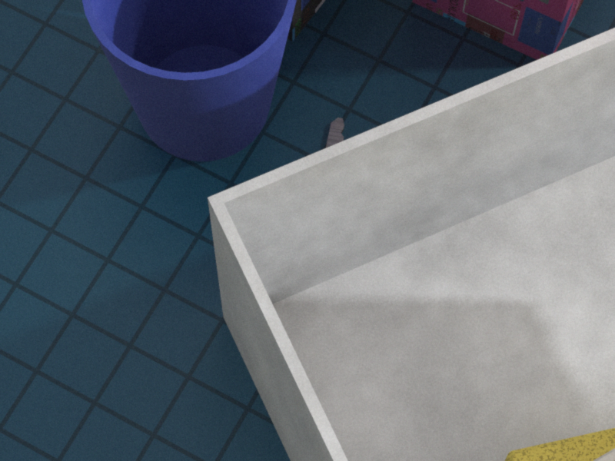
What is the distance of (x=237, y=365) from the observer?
0.631 metres

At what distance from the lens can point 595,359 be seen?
0.630m

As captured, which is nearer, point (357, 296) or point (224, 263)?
point (224, 263)

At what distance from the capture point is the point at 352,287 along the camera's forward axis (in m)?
0.641

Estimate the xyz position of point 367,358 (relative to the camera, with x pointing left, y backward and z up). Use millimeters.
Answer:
(-23, -629, -50)

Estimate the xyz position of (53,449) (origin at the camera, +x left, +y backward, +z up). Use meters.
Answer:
(0.098, -0.618, -0.085)

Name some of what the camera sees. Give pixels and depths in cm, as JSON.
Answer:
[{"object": "cup", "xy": [195, 44], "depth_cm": 68.0}]

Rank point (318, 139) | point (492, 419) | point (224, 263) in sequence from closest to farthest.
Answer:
point (224, 263)
point (492, 419)
point (318, 139)

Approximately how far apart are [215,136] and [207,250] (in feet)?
0.156

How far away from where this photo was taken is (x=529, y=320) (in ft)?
2.085

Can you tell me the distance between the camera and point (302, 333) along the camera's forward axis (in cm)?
63.3

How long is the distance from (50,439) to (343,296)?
12.8cm

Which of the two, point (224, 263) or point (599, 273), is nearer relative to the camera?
point (224, 263)

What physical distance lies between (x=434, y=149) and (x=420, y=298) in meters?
0.091

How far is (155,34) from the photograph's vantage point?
661mm

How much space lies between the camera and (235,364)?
631mm

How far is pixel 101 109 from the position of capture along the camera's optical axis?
26.52 inches

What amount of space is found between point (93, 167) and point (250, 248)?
0.385ft
